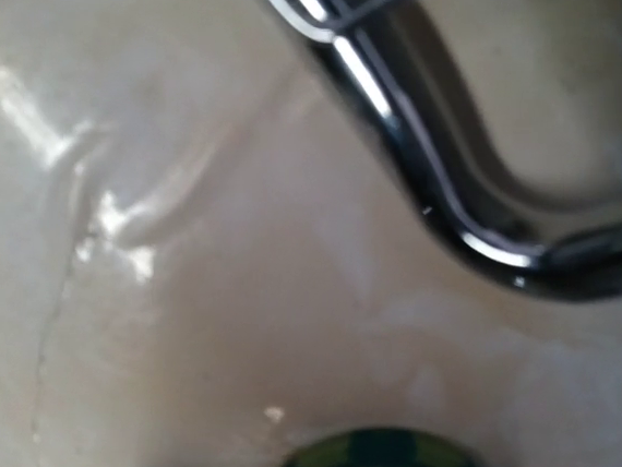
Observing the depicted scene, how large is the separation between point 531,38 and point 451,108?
0.014m

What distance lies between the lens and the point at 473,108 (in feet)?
0.232

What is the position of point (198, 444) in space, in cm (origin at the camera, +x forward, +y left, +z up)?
(9.1, 1.9, -3.6)

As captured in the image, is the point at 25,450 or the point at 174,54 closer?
the point at 174,54

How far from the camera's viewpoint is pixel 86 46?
0.071m

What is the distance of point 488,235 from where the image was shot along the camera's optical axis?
64 millimetres

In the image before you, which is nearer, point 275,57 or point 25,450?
point 275,57

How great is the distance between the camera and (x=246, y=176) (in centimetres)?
7.6

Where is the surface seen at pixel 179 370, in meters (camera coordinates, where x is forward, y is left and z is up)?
(0.086, 0.021, -0.022)

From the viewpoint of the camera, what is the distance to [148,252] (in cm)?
8.0

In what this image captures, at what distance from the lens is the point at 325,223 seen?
7.7cm

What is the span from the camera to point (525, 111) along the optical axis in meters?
0.071

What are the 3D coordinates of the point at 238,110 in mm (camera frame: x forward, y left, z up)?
(73, 10, 16)

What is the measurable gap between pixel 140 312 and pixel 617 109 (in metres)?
0.076

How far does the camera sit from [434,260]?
3.08 inches

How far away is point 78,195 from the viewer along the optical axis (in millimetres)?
78

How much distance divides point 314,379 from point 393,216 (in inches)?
1.13

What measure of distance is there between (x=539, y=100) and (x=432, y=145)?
19 millimetres

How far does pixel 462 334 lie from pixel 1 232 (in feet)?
0.239

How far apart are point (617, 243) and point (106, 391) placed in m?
0.079
